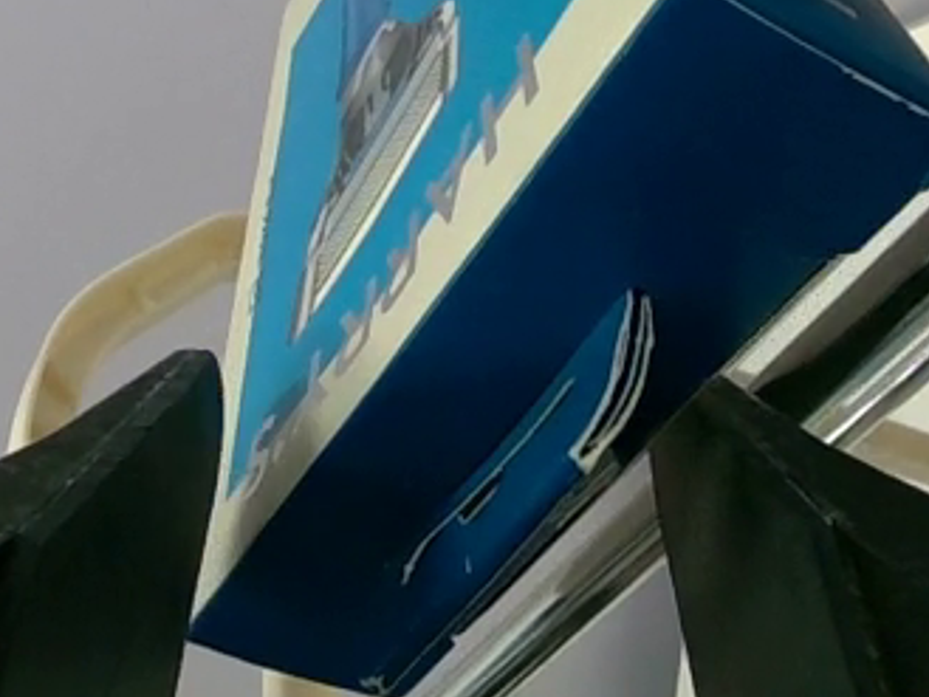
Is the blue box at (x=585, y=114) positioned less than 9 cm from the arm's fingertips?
Yes
